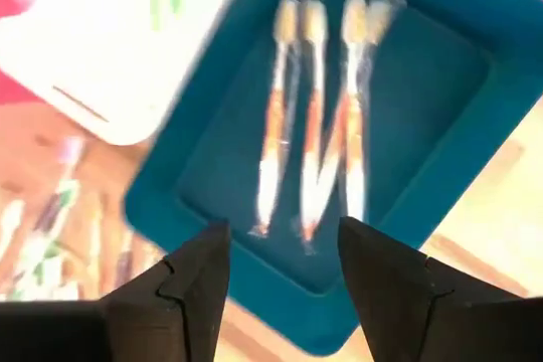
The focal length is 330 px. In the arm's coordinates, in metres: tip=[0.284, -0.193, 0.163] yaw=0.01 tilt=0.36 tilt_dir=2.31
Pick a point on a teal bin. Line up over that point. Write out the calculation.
Teal bin: at (474, 55)
Spot straight below the gripper: (322, 187)
Error right in the picture ≈ 0.105 m
Error up in the picture ≈ 0.097 m
Picture right, in the arm's axes = (cos(yaw), sin(yaw)) = (cos(0.01), sin(0.01)) = (1.000, 0.010)
Picture up, in the arm's axes = (-sin(yaw), cos(yaw)) = (-0.010, 1.000)
Move = error right × picture right + error up × picture up = 0.105 × (1.000, 0.010) + 0.097 × (-0.010, 1.000) = (0.104, 0.098) m
Target = tip + move = (0.284, -0.193) + (0.104, 0.098) = (0.388, -0.095) m
Distance to move = √(0.104² + 0.098²) = 0.143 m
Lined up before moving (within 0.02 m)? 0.143 ≥ 0.02, so no
